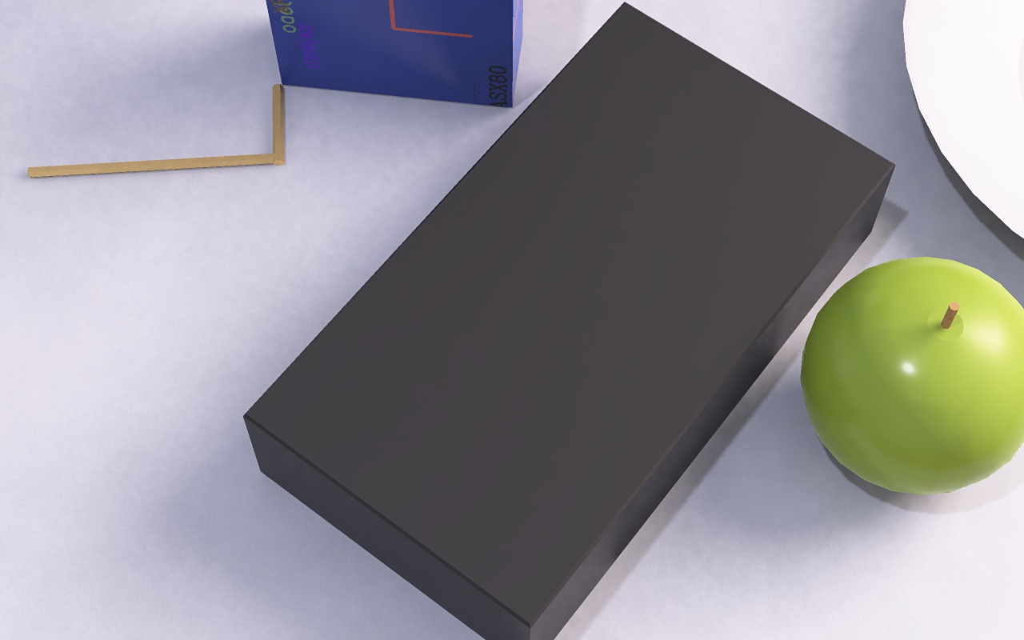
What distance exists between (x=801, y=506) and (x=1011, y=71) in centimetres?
16.5

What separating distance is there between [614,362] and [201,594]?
130 millimetres

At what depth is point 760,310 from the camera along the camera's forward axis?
0.478 metres

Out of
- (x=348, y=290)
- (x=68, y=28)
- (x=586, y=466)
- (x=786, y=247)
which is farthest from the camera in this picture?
(x=68, y=28)

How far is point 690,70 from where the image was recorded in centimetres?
51.4

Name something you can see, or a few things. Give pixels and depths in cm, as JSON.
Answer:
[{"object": "box", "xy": [569, 327], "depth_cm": 47.5}]

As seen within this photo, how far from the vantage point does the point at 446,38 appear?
1.727 feet

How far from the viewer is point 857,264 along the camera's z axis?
20.85 inches

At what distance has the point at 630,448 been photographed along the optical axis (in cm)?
45.8

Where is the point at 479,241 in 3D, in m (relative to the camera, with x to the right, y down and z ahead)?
(-0.009, -0.022, 0.487)

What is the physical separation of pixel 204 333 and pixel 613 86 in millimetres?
141

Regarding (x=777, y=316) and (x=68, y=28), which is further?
(x=68, y=28)

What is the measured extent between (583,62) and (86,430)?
180mm

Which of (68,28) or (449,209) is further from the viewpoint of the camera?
(68,28)

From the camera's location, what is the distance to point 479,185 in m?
0.496

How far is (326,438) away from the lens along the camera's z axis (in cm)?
45.9

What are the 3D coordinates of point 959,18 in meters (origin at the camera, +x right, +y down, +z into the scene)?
(0.142, -0.095, 0.555)

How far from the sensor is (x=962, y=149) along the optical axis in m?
0.525
